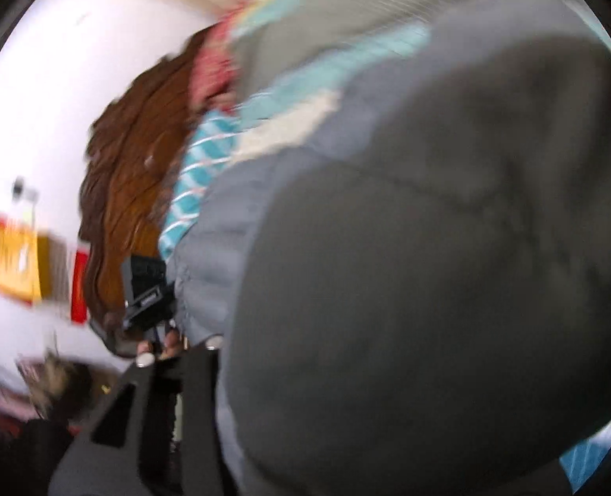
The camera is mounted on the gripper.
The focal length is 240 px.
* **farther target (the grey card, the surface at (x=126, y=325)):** Grey card not found.
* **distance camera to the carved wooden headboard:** 32.0 inches.
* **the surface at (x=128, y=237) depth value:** 35.0 inches.
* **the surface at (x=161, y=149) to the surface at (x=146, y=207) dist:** 10.5 inches.
